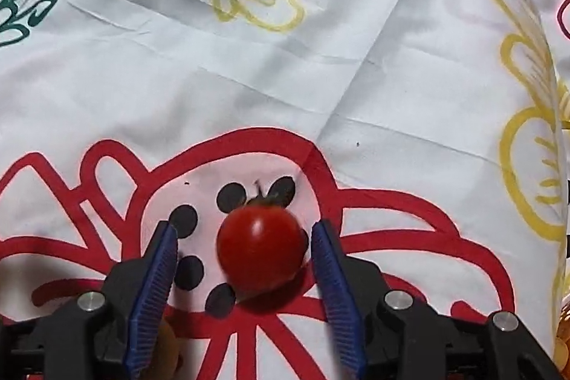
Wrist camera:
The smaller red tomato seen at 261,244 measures 3 cm across.
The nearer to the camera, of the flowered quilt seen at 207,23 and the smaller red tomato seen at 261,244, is the smaller red tomato.
